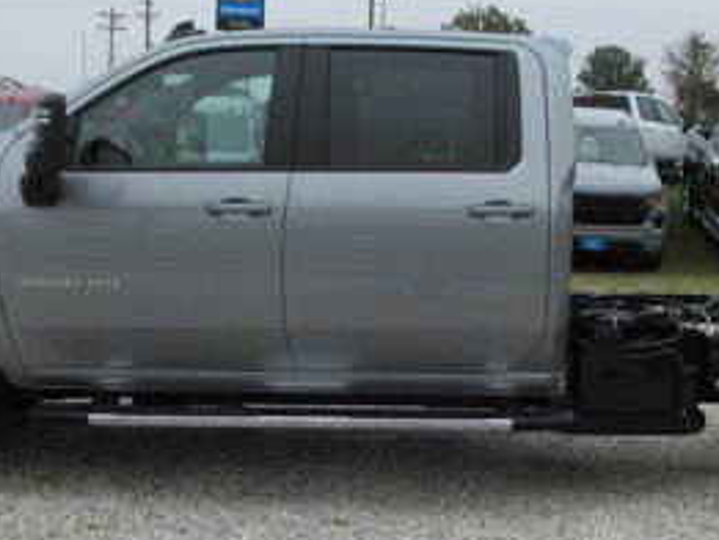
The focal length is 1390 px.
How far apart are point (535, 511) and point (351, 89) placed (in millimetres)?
1969

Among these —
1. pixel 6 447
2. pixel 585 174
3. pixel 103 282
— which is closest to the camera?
pixel 103 282

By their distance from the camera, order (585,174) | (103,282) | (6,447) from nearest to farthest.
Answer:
1. (103,282)
2. (6,447)
3. (585,174)

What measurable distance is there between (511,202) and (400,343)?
2.44ft

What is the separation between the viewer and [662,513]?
5905 mm

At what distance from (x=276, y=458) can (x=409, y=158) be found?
1756mm

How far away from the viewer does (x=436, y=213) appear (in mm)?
5694

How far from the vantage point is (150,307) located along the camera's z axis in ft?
19.1

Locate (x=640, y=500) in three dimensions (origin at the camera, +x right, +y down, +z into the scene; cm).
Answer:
(126, 103, 613)

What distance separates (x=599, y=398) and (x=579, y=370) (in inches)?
5.8

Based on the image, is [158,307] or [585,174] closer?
[158,307]

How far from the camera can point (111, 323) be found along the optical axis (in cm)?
583

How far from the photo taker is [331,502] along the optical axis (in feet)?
19.7

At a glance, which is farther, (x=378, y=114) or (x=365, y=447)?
(x=365, y=447)

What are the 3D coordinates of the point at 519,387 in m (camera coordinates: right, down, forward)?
(0.68, 0.50, 5.87)

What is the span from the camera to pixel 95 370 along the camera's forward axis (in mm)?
5937

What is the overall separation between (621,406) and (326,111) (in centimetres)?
179

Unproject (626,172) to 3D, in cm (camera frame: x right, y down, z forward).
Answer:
(302, -110, 1560)

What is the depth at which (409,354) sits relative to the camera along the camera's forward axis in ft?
19.1

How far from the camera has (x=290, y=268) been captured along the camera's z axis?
226 inches

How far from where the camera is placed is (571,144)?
19.1 feet

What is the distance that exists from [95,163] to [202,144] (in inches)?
17.9

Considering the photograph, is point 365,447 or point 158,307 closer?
point 158,307
